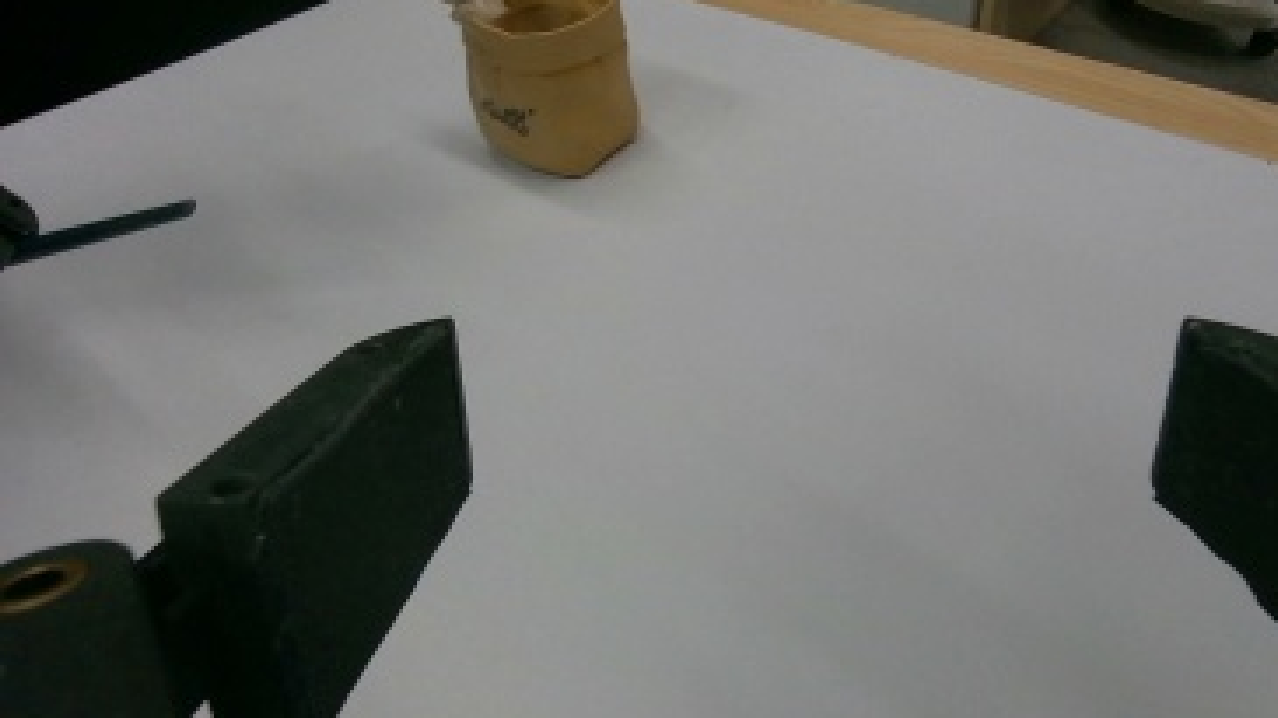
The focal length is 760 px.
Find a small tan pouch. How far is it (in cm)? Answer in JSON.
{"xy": [554, 99], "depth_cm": 34.9}
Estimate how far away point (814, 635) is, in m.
0.209
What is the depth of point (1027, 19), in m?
1.650
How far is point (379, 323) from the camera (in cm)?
31.2
